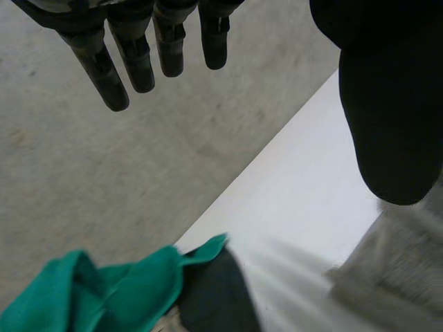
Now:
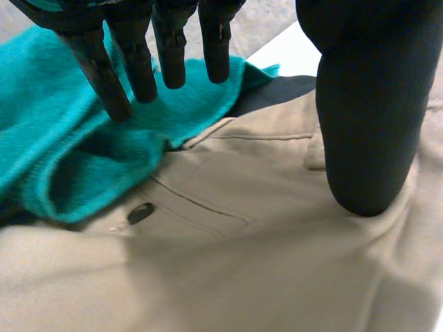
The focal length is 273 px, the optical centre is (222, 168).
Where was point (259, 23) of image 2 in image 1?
[233, 156]
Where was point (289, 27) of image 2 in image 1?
[261, 152]
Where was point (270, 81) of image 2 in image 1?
[211, 263]
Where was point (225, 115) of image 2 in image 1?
[175, 302]
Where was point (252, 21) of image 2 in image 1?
[226, 156]
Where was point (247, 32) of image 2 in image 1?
[224, 166]
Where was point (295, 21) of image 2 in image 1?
[266, 144]
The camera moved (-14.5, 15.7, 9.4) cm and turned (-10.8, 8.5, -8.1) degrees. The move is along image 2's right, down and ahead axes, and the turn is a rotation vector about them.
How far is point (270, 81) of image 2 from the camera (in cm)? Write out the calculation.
In image 1: (211, 263)
Lens distortion: small
Without the rotation = (211, 263) rotated by (10.8, -8.5, 8.1) degrees = (162, 204)
Shift in y = 204 - 81 = 123 px
Pixels from centre = 204 - 168 = 36 px
Depth = (focal length × move down - pixels from centre × move ahead) / shift = (273 × 15.7 - 36 × 9.4) / 123 = (4286.1 - 338.4) / 123 = 3947.7 / 123 = 32.1 cm
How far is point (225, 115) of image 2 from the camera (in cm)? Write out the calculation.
In image 1: (175, 302)
Lens distortion: small
Without the rotation = (175, 302) rotated by (10.8, -8.5, 8.1) degrees = (122, 237)
Shift in y = 237 - 115 = 122 px
Pixels from centre = 237 - 168 = 69 px
Depth = (focal length × move down - pixels from centre × move ahead) / shift = (273 × 15.7 - 69 × 9.4) / 122 = (4286.1 - 648.6) / 122 = 3637.5 / 122 = 29.8 cm
